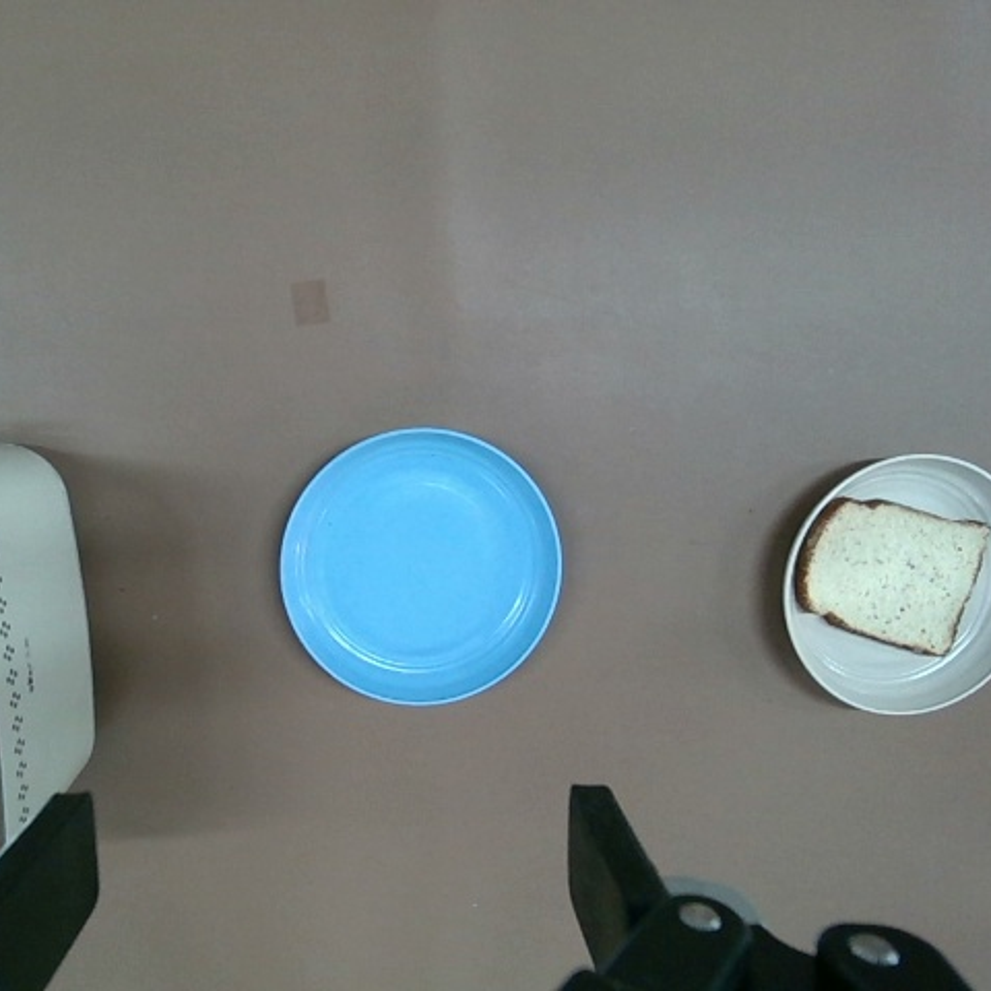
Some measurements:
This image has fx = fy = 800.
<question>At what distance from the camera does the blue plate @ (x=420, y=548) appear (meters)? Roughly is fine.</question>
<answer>0.58 m</answer>
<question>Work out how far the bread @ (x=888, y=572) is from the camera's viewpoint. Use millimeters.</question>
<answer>590 mm</answer>
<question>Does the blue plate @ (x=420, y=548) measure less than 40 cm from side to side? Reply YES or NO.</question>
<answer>YES</answer>
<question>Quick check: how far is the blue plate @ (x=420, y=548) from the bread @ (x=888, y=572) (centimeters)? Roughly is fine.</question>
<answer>35 cm</answer>
